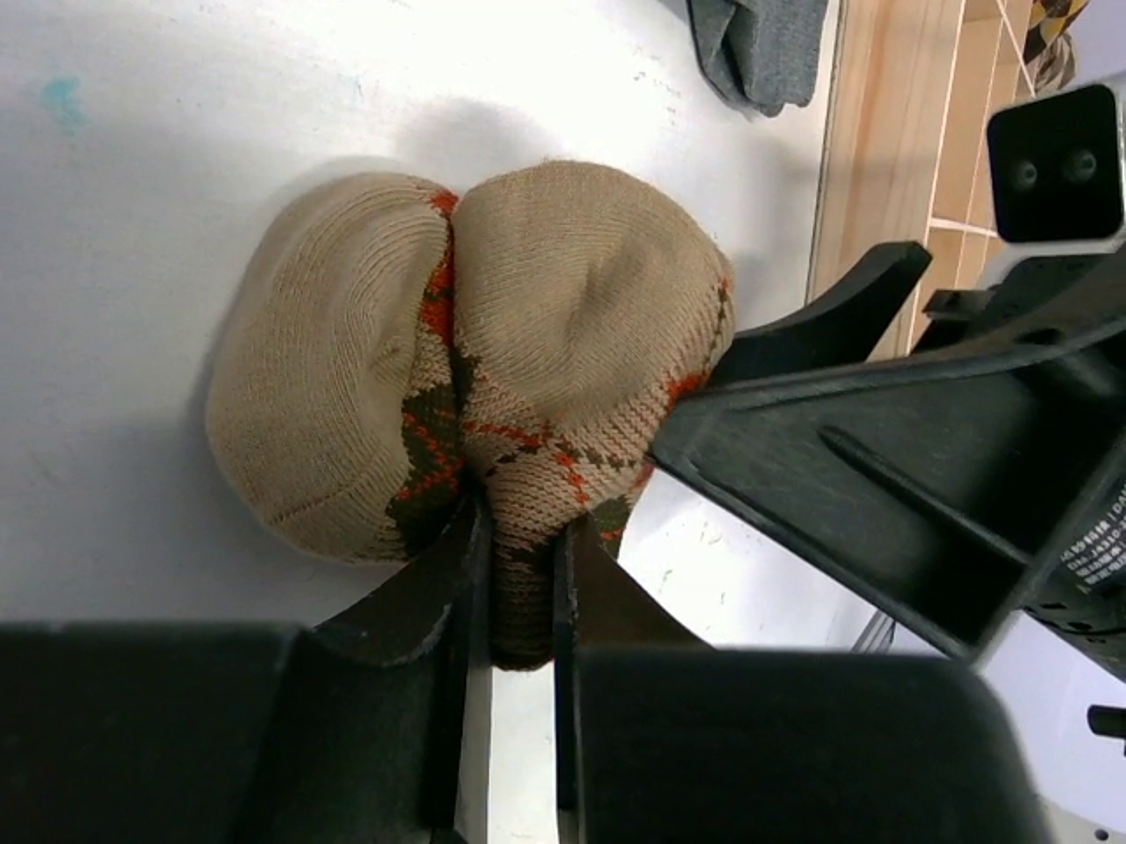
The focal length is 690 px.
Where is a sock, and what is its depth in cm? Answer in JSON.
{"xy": [335, 435], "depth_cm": 11.0}
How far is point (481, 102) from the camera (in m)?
0.148
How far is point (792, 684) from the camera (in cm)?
3.2
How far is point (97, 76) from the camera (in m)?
0.093
